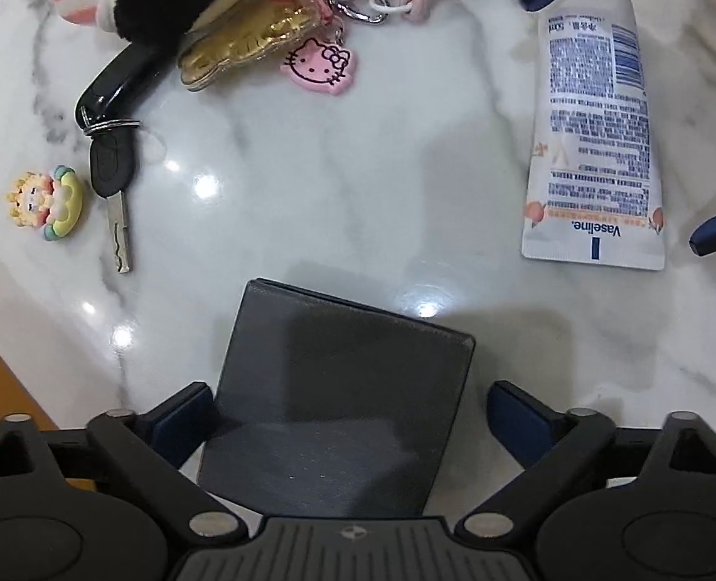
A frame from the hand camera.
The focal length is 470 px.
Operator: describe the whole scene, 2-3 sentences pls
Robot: We're looking down at a shiny white marbled surface with grey veining and a few light reflections. A dark grey square item sits between the gripper's two fingers at the bottom. A key with several charms is at the upper left, and a white tube with printed text is at the upper right.
Operator: How much farther from the camera is the Hello Kitty charm at (x=322, y=62) than point (x=580, y=64), in inches? Digits only.
Robot: 1.4
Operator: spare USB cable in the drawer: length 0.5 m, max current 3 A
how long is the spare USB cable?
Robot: The spare USB cable is 0.5 m long.
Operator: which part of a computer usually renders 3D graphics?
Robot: the GPU
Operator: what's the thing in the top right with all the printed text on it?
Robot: a white Vaseline tube
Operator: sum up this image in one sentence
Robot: A gripper is positioned around a dark square object on a glossy marbled surface, with keys, charms and a squeeze tube nearby.
Operator: What depth would a depth sensor at the camera report for point (x=174, y=328), in inches? Digits only.
Robot: 7.0
